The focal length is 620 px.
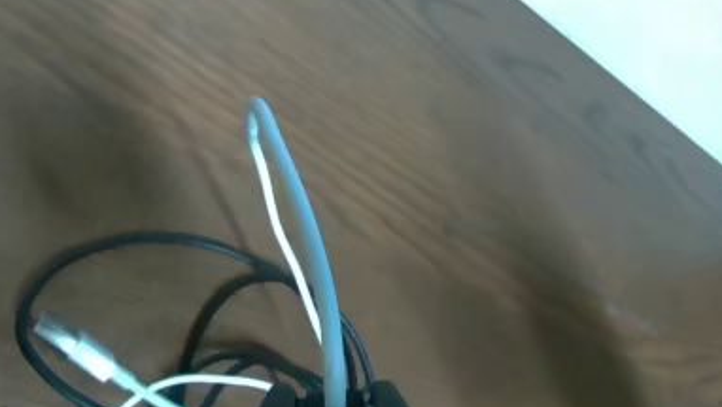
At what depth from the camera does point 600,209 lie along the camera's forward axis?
619mm

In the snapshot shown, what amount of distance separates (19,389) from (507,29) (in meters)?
0.532

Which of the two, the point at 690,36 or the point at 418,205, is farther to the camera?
the point at 690,36

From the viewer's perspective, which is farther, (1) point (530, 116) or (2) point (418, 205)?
(1) point (530, 116)

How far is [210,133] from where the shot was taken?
1.202ft

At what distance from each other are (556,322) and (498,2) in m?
0.321

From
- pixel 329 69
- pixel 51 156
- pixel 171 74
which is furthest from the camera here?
pixel 329 69

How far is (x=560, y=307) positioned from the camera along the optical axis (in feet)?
1.728

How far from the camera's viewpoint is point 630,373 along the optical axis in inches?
22.04

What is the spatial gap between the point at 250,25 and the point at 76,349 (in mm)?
237

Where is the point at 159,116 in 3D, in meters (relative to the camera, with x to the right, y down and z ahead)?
(-0.117, -0.050, 0.349)

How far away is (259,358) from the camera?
34.1 centimetres

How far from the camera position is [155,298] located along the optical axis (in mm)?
314

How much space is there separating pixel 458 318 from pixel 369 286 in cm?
8.1

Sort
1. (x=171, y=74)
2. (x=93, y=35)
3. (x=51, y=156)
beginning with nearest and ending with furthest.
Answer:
(x=51, y=156), (x=93, y=35), (x=171, y=74)

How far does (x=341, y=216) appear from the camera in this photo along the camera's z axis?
0.410m

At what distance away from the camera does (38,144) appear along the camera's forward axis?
0.301m

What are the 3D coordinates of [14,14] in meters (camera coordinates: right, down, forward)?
(-0.184, -0.100, 0.313)

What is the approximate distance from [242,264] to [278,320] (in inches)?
1.53

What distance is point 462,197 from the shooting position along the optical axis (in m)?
0.494

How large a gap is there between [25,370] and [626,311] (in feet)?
1.686

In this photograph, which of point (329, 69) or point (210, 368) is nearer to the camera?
point (210, 368)

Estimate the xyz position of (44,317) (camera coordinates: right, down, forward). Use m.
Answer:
(-0.148, 0.053, 0.279)
